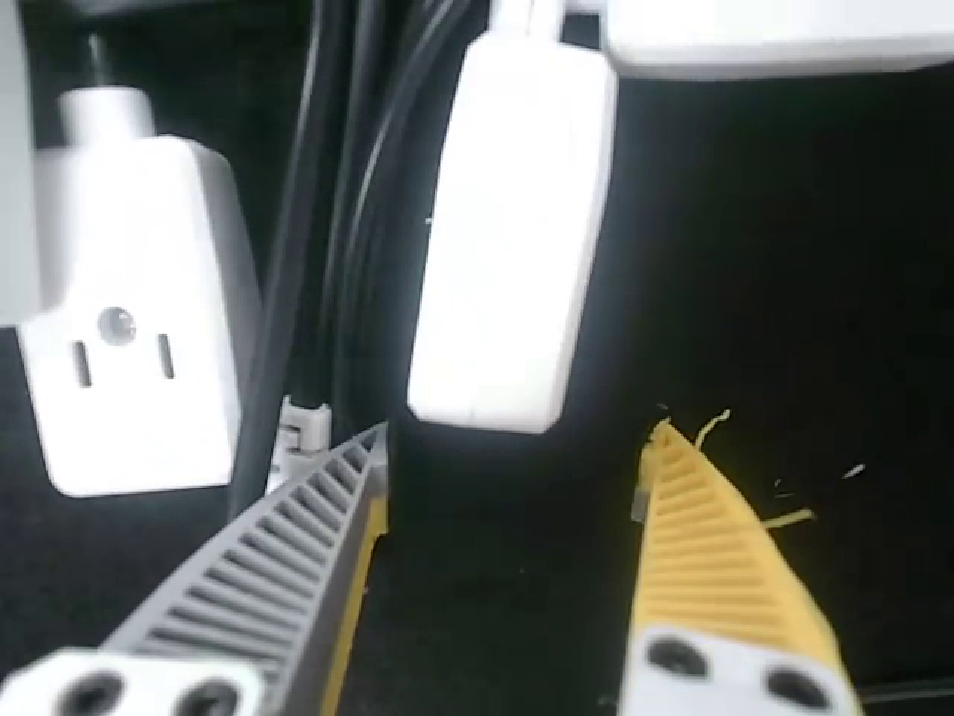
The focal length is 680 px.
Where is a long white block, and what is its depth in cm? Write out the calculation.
Location: (515, 225)
Edge pixels: (435, 202), (600, 227)
Size in pixels = sqrt((600 - 435)^2 + (227 - 202)^2) = 167 px
Real size: about 2.0 cm
Distance from the camera = focal length * real size / size in pixels = 680 * 2.0 / 167 = 8.1 cm
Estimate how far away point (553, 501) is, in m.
0.127
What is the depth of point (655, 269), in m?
0.115
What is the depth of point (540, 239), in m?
0.082
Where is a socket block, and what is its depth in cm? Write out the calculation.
Location: (133, 328)
Edge pixels: (124, 142), (154, 490)
Size in pixels = sqrt((154 - 124)^2 + (490 - 142)^2) = 349 px
Real size: about 4.8 cm
Distance from the camera = focal length * real size / size in pixels = 680 * 4.8 / 349 = 9.4 cm
